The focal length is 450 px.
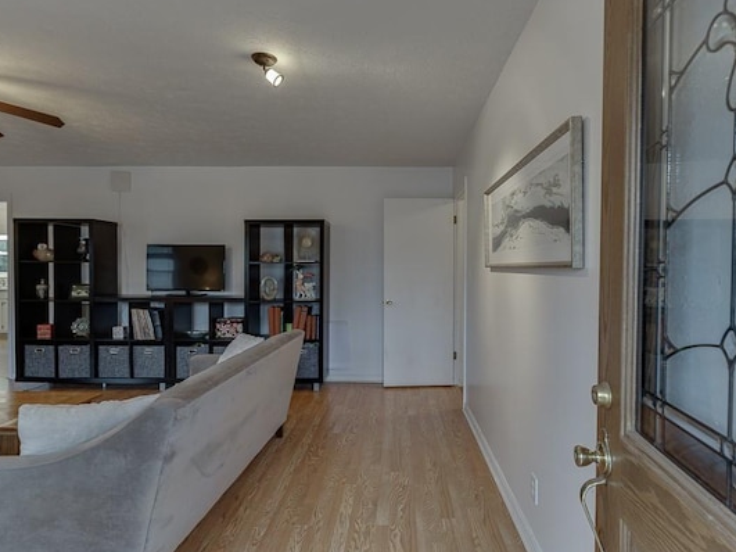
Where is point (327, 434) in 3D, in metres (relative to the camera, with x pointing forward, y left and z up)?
(3.45, 0.30, -1.19)

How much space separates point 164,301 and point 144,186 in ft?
4.51

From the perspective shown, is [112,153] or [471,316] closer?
[471,316]

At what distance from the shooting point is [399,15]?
2049mm

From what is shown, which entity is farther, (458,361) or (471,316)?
(458,361)

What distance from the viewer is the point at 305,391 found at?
4.71m

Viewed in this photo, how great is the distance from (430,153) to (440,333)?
1.85 m

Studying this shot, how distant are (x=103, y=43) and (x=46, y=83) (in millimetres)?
836

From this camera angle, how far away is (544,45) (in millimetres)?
1822

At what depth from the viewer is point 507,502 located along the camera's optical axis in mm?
2355

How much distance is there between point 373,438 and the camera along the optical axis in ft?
11.0

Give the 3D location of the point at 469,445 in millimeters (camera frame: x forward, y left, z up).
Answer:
(3199, -720, -1202)

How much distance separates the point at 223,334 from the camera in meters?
4.86

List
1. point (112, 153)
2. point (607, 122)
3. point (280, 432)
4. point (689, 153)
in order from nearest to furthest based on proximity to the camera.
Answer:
point (689, 153) → point (607, 122) → point (280, 432) → point (112, 153)

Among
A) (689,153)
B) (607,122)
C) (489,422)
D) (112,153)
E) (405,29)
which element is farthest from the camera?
(112,153)

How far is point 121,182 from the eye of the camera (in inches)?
203

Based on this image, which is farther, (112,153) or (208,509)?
(112,153)

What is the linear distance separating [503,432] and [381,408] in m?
1.74

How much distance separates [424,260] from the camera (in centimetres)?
476

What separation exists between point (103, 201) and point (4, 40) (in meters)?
3.10

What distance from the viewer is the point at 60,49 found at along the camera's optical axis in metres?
2.44

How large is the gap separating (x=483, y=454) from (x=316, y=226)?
280 centimetres

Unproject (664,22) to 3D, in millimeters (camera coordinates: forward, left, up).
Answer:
(744, -503, 429)
